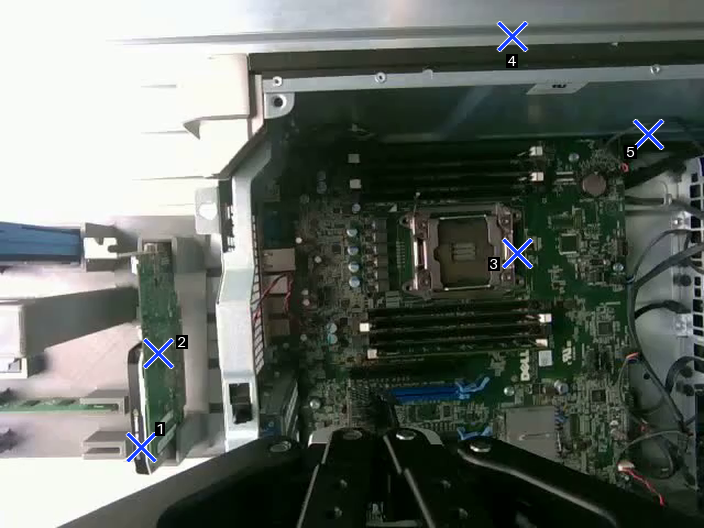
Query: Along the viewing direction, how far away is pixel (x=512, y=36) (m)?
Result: Approximately 0.374m
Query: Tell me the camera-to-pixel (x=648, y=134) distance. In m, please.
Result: Approximately 0.356m
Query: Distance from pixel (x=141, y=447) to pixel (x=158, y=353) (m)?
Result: Approximately 0.065m
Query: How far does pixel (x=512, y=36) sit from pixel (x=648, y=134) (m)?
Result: Approximately 0.141m
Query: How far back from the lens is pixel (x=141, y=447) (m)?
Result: Approximately 0.299m
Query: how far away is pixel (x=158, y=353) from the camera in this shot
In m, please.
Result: Approximately 0.312m
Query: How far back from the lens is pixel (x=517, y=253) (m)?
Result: Approximately 0.364m
